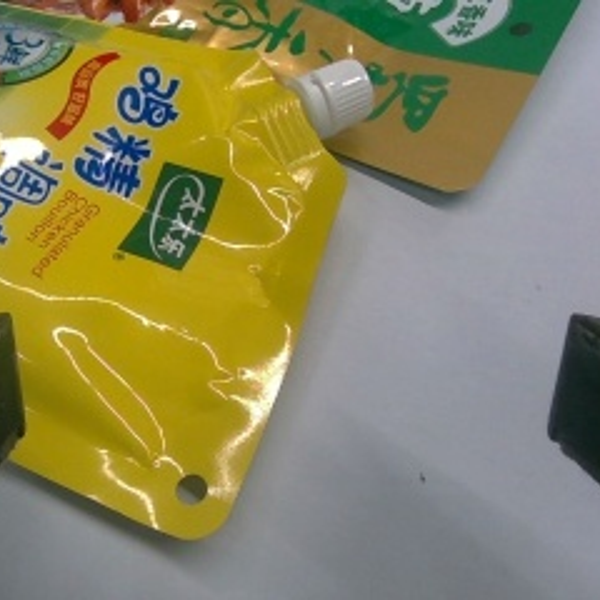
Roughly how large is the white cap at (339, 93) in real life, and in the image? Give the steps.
Actual span ~ 2.3 cm
Opposite edges: (306, 110), (369, 79)
Apparent span = sqrt((369 - 306)**2 + (110 - 79)**2) = 70 px
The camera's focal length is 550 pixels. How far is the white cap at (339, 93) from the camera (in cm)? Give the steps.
Distance = focal length * actual span / apparent span = 550 * 2.3 / 70 = 18.1 cm
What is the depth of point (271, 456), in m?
0.136
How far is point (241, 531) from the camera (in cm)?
12.7
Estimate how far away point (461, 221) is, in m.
0.168
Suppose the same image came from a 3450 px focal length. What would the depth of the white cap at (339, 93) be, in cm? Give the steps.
Distance = focal length * actual span / apparent span = 3450 * 2.3 / 70 = 113.4 cm
